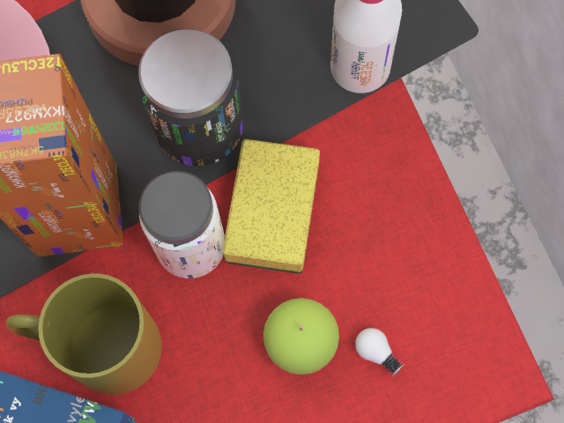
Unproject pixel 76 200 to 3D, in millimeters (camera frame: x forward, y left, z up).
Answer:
(706, 152, 8)

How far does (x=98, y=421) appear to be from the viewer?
72.2 centimetres

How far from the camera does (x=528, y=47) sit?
1.366 meters

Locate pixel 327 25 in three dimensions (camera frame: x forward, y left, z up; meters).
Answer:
(0.890, -0.042, 0.172)

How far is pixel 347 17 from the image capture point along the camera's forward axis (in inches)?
30.13

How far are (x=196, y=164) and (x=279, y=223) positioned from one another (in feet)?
0.323

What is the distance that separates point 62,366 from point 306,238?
0.733ft

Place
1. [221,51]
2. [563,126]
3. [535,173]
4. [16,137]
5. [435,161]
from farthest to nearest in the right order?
[535,173] > [563,126] > [435,161] > [221,51] > [16,137]

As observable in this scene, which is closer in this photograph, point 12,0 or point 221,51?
point 221,51

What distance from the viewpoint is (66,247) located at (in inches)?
31.87

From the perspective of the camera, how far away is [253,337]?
802 millimetres

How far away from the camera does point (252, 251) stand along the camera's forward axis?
79.0 centimetres

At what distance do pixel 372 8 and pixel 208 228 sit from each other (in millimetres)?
215

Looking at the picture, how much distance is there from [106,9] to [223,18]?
0.346ft

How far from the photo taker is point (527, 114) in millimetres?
1459

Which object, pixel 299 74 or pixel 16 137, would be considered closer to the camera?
pixel 16 137

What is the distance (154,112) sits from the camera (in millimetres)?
760
